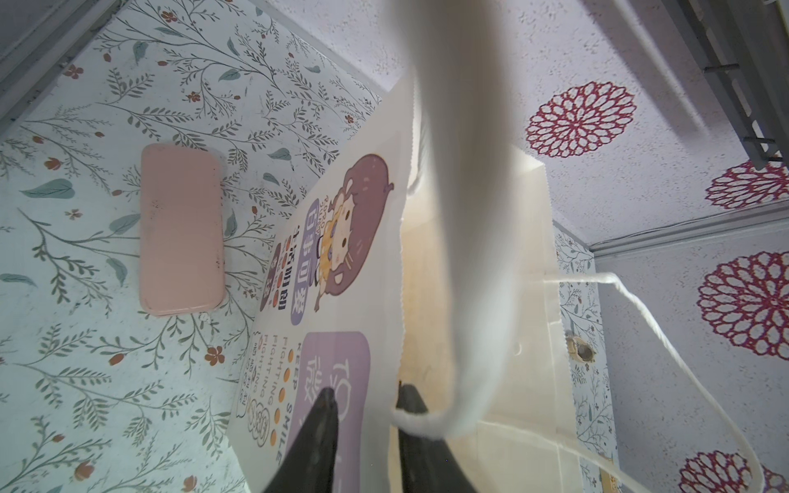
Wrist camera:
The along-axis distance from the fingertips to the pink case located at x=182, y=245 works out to 185 millimetres.
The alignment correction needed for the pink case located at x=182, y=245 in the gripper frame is 184 millimetres to the left and 36 millimetres down.
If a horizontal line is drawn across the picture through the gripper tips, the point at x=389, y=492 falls below it.
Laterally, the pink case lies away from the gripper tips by 184 millimetres to the left.
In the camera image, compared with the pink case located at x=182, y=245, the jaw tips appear lower.
